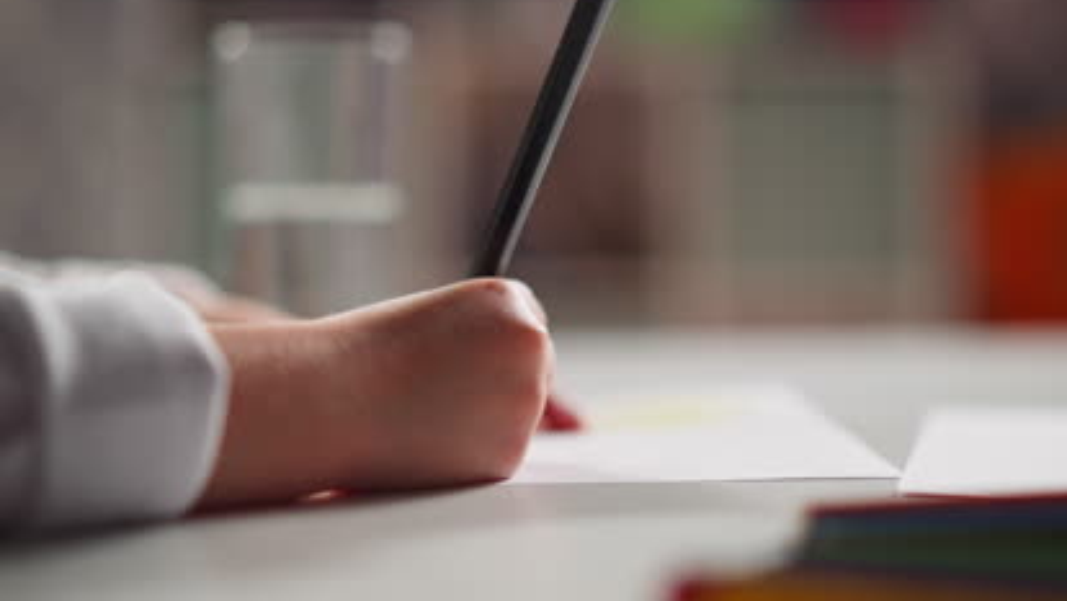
Could you tell me the width of the white cuff seen at column 122, row 403 (cm)? Use a full sentence.
The white cuff seen at column 122, row 403 measures 6.0 cm across.
How wide does the glass of water on table seen at column 310, row 161 measure (cm)? Use a full sentence.
The breadth of the glass of water on table seen at column 310, row 161 is about 7.1 cm.
Say the depth of the white cuff seen at column 122, row 403. (in cm) Use a full sentence.
The scene depth at the white cuff seen at column 122, row 403 is 62.5 cm.
Kindly provide the distance between the white cuff seen at column 122, row 403 and the white sheet of paper seen at column 704, row 439. (in cm) Use a full sentence.
A string stretched from the white cuff seen at column 122, row 403 to the white sheet of paper seen at column 704, row 439 would measure 26.3 cm.
